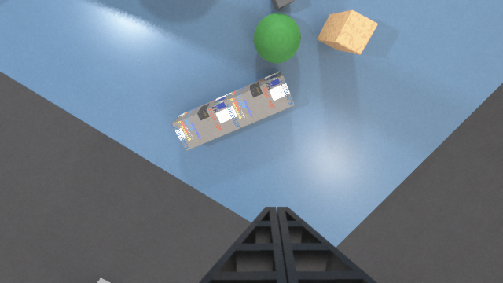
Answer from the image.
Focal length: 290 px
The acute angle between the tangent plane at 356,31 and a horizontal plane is 0 degrees.
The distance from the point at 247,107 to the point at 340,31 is 15.9 cm.
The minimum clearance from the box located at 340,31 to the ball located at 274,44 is 3.1 cm.
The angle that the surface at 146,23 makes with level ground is 0 degrees.
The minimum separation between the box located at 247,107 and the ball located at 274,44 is 1.7 cm.
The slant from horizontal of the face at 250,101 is 0 degrees.
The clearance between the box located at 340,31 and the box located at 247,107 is 7.3 cm.
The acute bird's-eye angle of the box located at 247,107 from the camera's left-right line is 24 degrees.
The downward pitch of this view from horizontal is 69 degrees.
